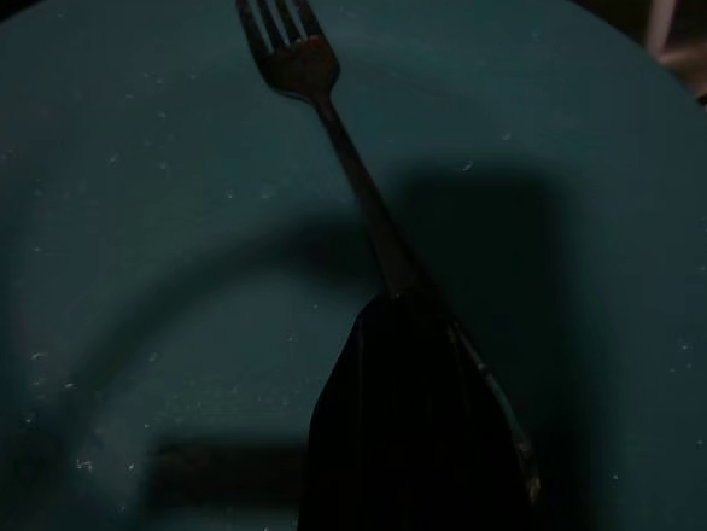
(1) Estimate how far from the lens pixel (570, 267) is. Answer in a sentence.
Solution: Pixel (570, 267) is at a depth of 112 millimetres.
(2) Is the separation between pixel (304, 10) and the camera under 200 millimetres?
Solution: Yes.
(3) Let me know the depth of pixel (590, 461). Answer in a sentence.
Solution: The range from the camera to pixel (590, 461) is 90 millimetres.
